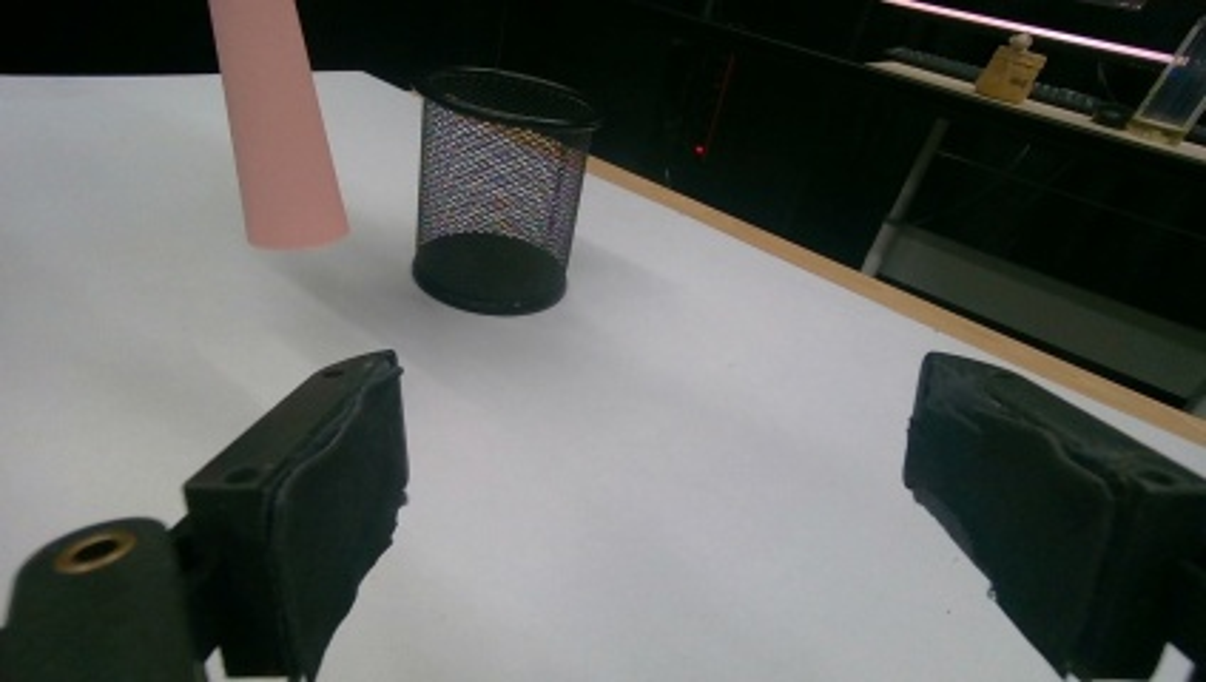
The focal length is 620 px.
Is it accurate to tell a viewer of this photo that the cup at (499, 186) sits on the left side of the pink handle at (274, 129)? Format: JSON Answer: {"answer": "no"}
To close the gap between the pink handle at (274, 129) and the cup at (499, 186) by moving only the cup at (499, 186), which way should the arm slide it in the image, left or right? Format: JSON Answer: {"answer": "left"}
